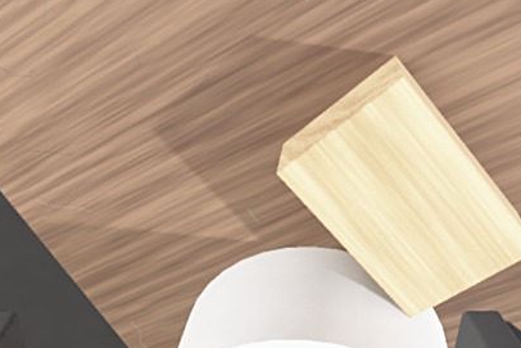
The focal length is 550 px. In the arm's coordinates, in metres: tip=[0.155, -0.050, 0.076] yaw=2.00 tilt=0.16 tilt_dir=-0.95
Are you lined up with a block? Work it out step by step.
Block: pixel (403, 193)
Spot straight below the gripper: (283, 157)
Gap right in the image ≈ 0.036 m
Gap up in the image ≈ 0.001 m
Image right, in the arm's axes = (cos(yaw), sin(yaw)) = (cos(2.00), sin(2.00)) = (-0.416, 0.909)
Image up, in the arm's axes = (-sin(yaw), cos(yaw)) = (-0.909, -0.416)
Move = gap right × image right + gap up × image up = 0.036 × (-0.416, 0.909) + 0.001 × (-0.909, -0.416) = (-0.016, 0.032) m
New position = tip + move = (0.155, -0.050) + (-0.016, 0.032) = (0.139, -0.018) m
Length of the move = √((-0.016)² + 0.032²) = 0.036 m
Lined up (within 0.02 m)? 0.036 ≥ 0.02, so no
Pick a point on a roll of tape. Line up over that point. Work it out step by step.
Roll of tape: pixel (317, 335)
Spot straight below the gripper: (283, 157)
Gap right in the image ≈ 0.015 m
Gap up in the image ≈ -0.033 m
Image right, in the arm's axes = (cos(yaw), sin(yaw)) = (cos(2.00), sin(2.00)) = (-0.416, 0.909)
Image up, in the arm's axes = (-sin(yaw), cos(yaw)) = (-0.909, -0.416)
Move = gap right × image right + gap up × image up = 0.015 × (-0.416, 0.909) + (-0.033) × (-0.909, -0.416) = (0.024, 0.027) m
New position = tip + move = (0.155, -0.050) + (0.024, 0.027) = (0.179, -0.023) m
Length of the move = √(0.024² + 0.027²) = 0.036 m
Lined up before the move (within 0.02 m)? 0.036 ≥ 0.02, so no
